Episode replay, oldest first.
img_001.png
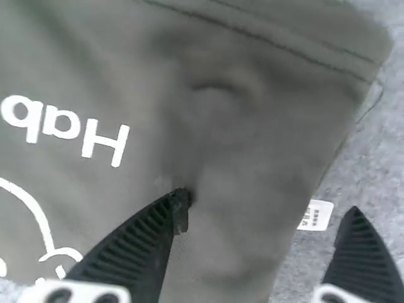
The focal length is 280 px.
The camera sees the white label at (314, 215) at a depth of 15 cm.
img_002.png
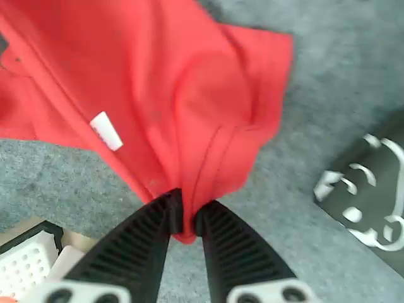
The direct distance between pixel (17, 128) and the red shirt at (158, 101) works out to 9 cm.
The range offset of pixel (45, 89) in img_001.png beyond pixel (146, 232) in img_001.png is 2 cm.
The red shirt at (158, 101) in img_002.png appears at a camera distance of 18 cm.
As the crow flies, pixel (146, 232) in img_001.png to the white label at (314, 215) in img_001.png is 9 cm.
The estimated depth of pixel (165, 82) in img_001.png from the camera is 13 cm.
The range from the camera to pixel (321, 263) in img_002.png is 25 cm.
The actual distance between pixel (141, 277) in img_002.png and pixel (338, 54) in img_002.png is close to 18 cm.
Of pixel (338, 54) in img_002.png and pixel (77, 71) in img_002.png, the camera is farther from pixel (338, 54) in img_002.png.
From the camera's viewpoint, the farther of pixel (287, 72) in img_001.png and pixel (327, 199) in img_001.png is pixel (327, 199) in img_001.png.
